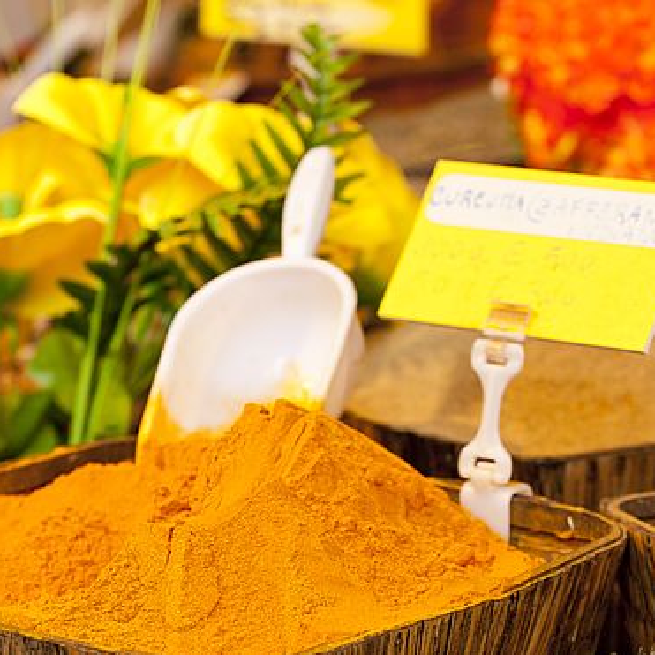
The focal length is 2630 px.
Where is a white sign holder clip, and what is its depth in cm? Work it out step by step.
Position in the image: (488, 442)
Endpoints: (489, 528), (502, 302)
Apparent size = sqrt((502 - 489)^2 + (528 - 302)^2) = 226 px
True size ≈ 9.1 cm
Depth = focal length * true size / apparent size = 2630 * 9.1 / 226 = 105.9 cm
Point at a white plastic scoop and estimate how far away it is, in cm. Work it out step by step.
Position in the image: (262, 327)
Endpoints: (149, 444), (332, 154)
Apparent size = sqrt((332 - 149)^2 + (444 - 154)^2) = 343 px
True size ≈ 14.8 cm
Depth = focal length * true size / apparent size = 2630 * 14.8 / 343 = 113.5 cm
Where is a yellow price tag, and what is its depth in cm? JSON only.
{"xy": [546, 253], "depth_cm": 106.4}
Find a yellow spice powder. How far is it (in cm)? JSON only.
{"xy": [202, 551], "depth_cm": 93.9}
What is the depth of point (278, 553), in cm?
94.8
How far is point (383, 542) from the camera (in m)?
0.975
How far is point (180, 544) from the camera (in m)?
0.944
